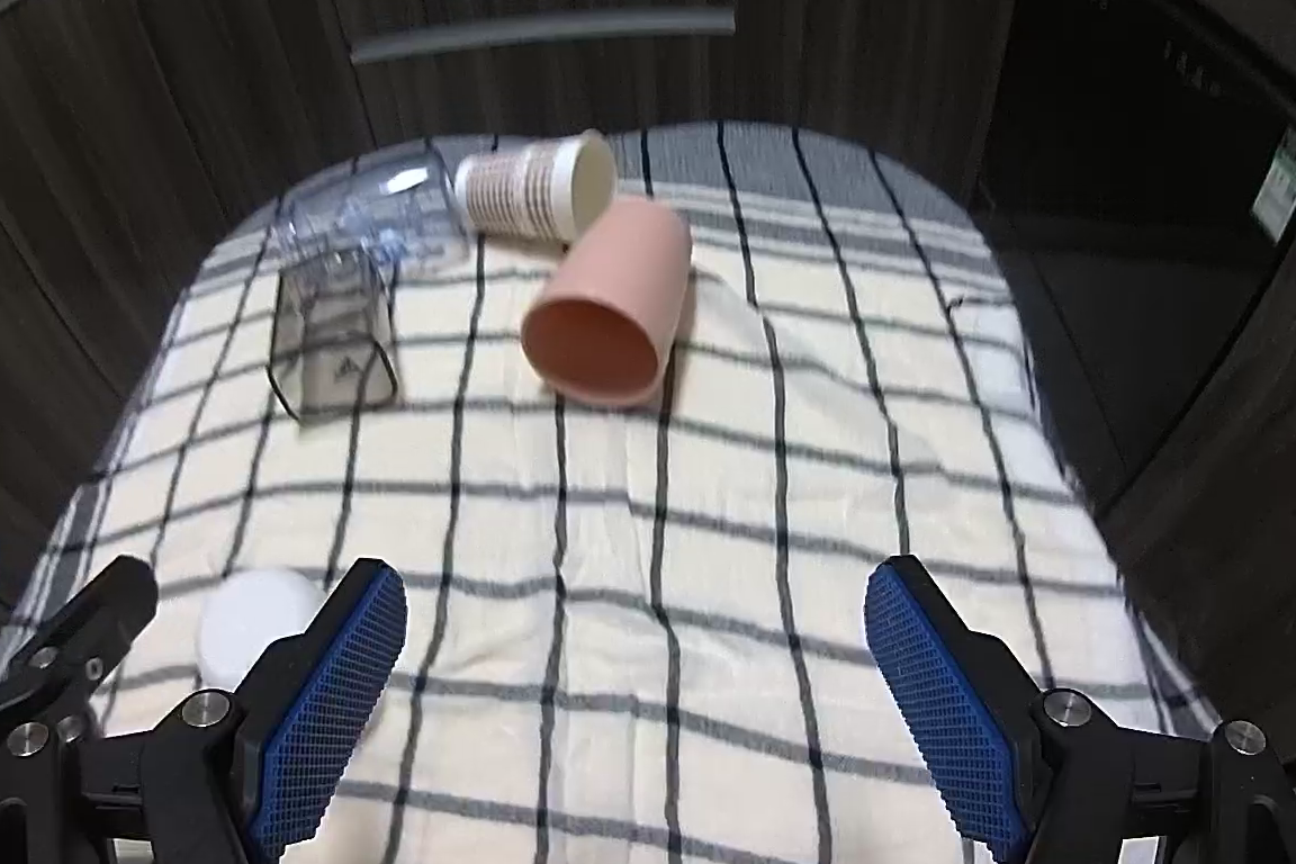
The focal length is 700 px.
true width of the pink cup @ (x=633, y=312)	0.065 metres
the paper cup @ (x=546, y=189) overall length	0.102 metres
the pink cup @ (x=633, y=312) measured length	0.116 metres
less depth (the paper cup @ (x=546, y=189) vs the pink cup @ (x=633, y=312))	the pink cup
